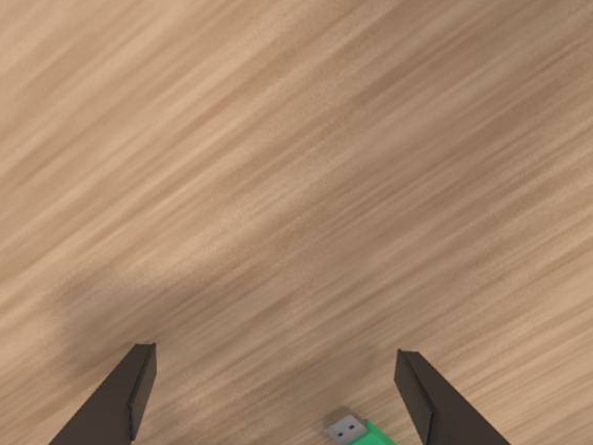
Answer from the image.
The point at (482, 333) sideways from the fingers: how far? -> 7.4 cm right
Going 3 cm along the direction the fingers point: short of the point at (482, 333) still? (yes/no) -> No
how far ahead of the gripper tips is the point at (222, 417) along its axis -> Approx. 1.1 cm
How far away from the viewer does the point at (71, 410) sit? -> Approx. 18.0 cm
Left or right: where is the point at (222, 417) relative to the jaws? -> Left
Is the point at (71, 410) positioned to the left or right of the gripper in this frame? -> Left
